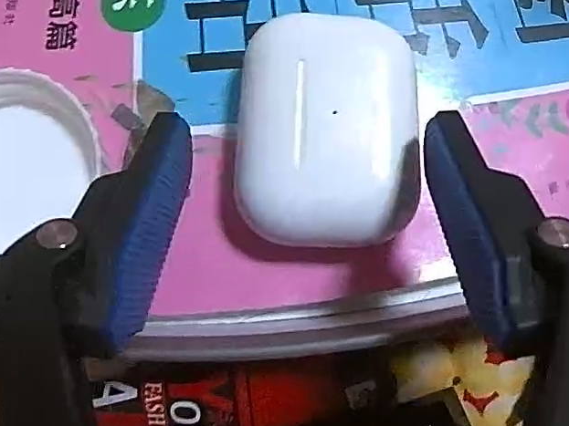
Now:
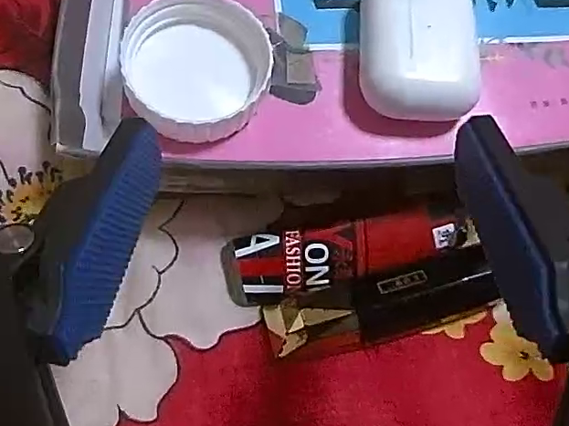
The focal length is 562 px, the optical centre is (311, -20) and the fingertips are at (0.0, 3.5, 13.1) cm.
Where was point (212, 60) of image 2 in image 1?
[40, 158]
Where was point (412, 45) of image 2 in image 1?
[305, 130]
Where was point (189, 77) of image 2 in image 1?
[8, 185]
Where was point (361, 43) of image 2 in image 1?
[241, 125]
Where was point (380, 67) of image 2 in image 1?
[262, 165]
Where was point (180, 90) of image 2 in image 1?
out of view
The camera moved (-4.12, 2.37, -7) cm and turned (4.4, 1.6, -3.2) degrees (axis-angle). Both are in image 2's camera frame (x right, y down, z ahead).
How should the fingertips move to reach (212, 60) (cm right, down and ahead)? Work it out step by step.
In image 1: (40, 158)
Lens distortion: too large to triangulate
Depth by eye ~ 19.0 cm
Right of the camera = (x - centre x) * depth / focal length = (212 - 311) * 19.0 / 562 = -3.3 cm
Down from the camera = (y - centre y) * depth / focal length = (60 - (-20)) * 19.0 / 562 = 2.7 cm
Offset = (right, down, depth) - fingertips = (-3.3, 2.7, 19.0) - (0.0, 3.5, 13.1) = (-3.3, -0.8, 5.9) cm
If I closed now, would that point be between the fingertips? no
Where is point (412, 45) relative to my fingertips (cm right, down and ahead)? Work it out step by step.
In image 1: (305, 130)
Lens distortion: small
Without the rotation = (305, 130) rotated by (-4.4, -1.6, 3.2) degrees = (279, 176)
Parallax in x = 279 - 412 = -133 px
Pixels from centre = 279 - 311 = -32 px
Depth = (focal length * move right - pixels from centre * move ahead) / parallax = (562 * (-4.12) - (-32) * (-7)) / (-133) = (-2315.44 - 224) / (-133) = -2539.44 / (-133) = 19.1 cm
Right of the camera = (x - centre x) * depth / focal length = (412 - 311) * 19.1 / 562 = 3.4 cm
Down from the camera = (y - centre y) * depth / focal length = (45 - (-20)) * 19.1 / 562 = 2.2 cm
Offset = (right, down, depth) - fingertips = (3.4, 2.2, 19.1) - (0.0, 3.5, 13.1) = (3.4, -1.3, 6.0) cm
If I closed now, would that point be between the fingertips? no
